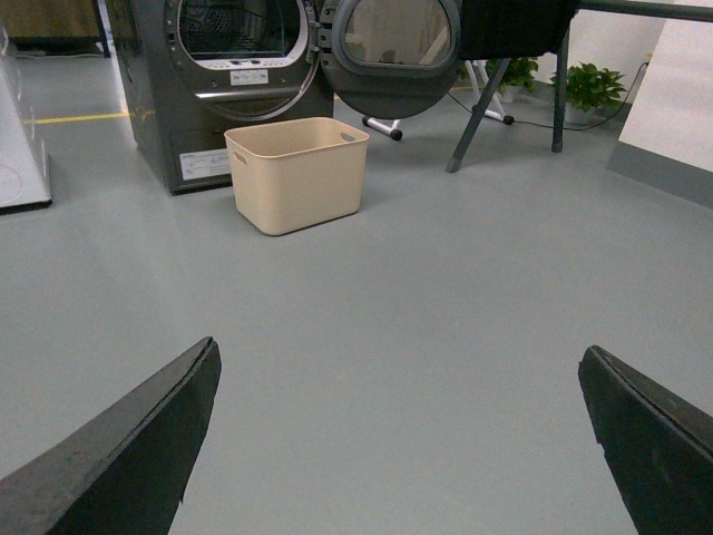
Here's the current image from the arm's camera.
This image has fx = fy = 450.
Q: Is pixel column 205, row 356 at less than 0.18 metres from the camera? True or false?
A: True.
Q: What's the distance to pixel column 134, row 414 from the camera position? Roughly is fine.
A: 0.07 metres.
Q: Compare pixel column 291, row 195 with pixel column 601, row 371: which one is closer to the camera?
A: Pixel column 601, row 371.
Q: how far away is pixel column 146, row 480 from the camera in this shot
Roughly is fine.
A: 0.07 metres.
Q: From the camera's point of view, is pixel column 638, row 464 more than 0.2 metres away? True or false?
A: False.
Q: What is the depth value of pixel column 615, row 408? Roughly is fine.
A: 0.09 metres.
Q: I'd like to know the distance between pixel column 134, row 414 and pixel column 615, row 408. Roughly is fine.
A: 0.09 metres.
